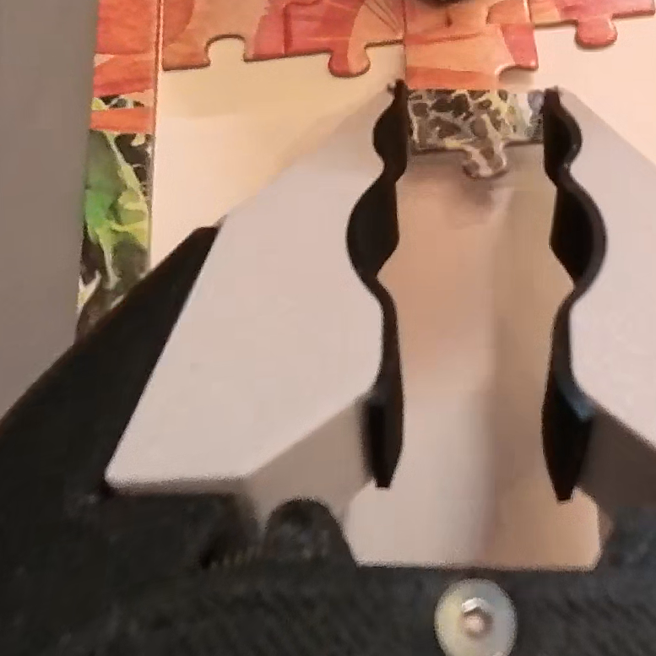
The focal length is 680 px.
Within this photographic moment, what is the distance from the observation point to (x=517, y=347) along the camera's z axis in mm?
148

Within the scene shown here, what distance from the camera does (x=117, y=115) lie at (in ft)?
0.580

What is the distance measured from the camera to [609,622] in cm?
5.4

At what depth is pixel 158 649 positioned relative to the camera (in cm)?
6.0

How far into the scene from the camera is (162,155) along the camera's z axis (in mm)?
174

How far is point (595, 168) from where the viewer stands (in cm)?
9.6

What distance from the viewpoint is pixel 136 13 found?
178 mm

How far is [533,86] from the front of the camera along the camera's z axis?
149 millimetres
